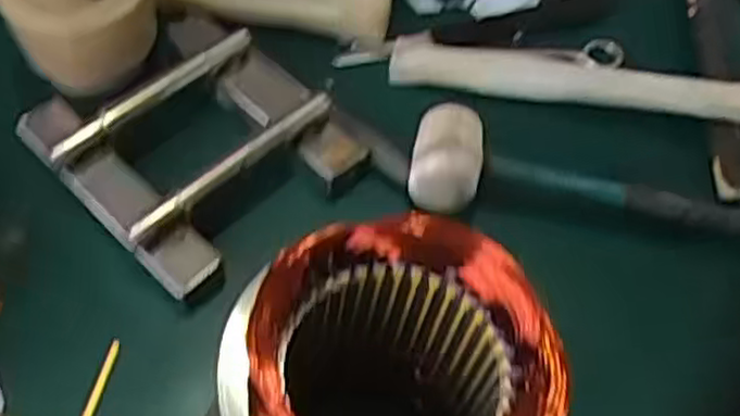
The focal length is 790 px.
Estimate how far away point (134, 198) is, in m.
0.57
